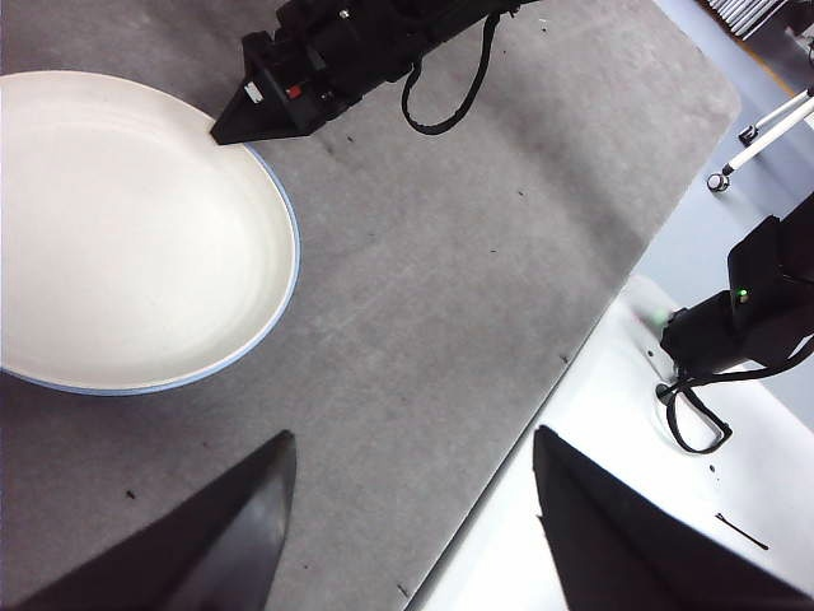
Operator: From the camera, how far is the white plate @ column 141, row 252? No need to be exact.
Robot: around 33 centimeters
